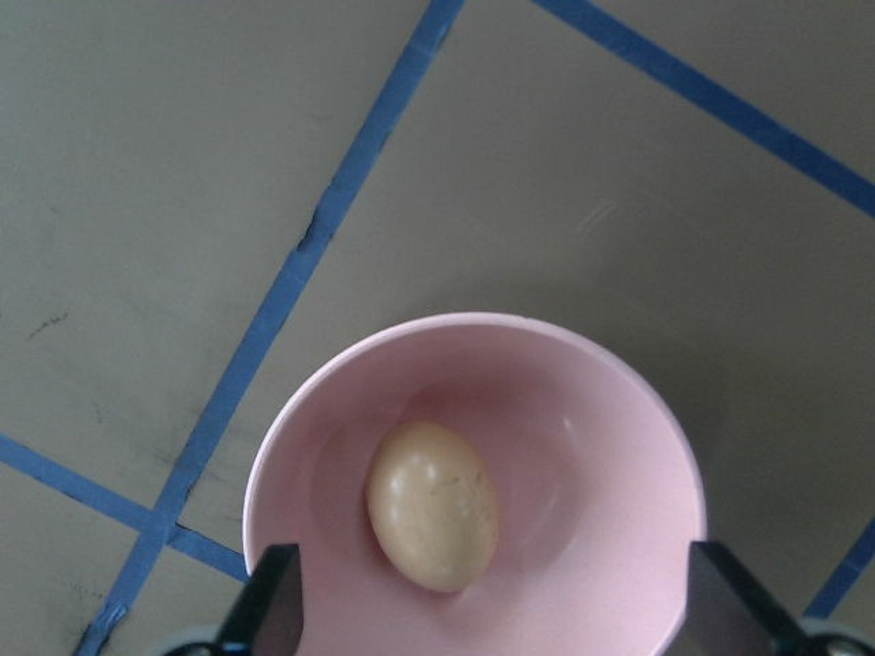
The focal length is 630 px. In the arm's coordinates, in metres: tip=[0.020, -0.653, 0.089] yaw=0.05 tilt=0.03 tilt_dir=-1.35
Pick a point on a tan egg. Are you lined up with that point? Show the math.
Tan egg: at (432, 504)
Spot straight below the gripper: (477, 480)
Gap right in the picture ~ -0.014 m
Gap up in the picture ~ -0.009 m
Picture right, in the arm's axes = (cos(yaw), sin(yaw)) = (cos(0.05), sin(0.05)) = (0.999, 0.050)
Picture up, in the arm's axes = (-sin(yaw), cos(yaw)) = (-0.050, 0.999)
Move = gap right * picture right + gap up * picture up = -0.014 * (0.999, 0.050) + (-0.009) * (-0.050, 0.999) = (-0.014, -0.010) m
New position = tip + move = (0.020, -0.653) + (-0.014, -0.010) = (0.006, -0.663) m
Distance to move = sqrt((-0.014)**2 + (-0.010)**2) = 0.017 m
Lined up (within 0.02 m)? 0.017 < 0.02, so yes
